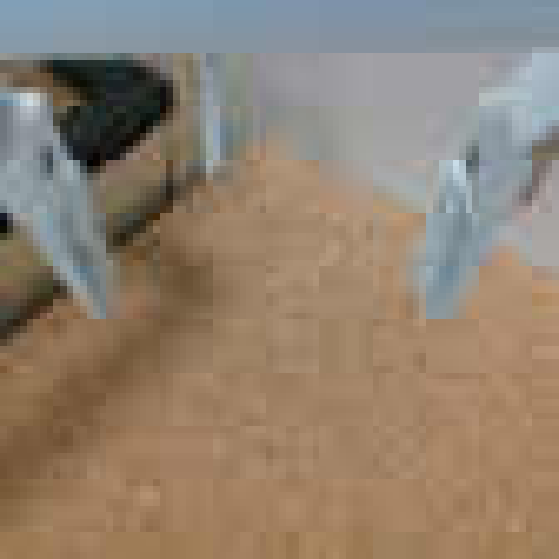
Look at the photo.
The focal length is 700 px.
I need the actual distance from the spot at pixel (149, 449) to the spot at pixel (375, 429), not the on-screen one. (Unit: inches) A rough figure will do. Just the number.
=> 5
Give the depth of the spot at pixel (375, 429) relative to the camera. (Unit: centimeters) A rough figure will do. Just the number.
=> 40
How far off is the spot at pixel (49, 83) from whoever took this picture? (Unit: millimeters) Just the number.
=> 386
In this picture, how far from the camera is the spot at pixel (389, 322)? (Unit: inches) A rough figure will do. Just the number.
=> 18
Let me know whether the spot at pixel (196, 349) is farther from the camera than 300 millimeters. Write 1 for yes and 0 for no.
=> 1
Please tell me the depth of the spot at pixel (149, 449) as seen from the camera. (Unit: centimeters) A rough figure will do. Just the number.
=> 38
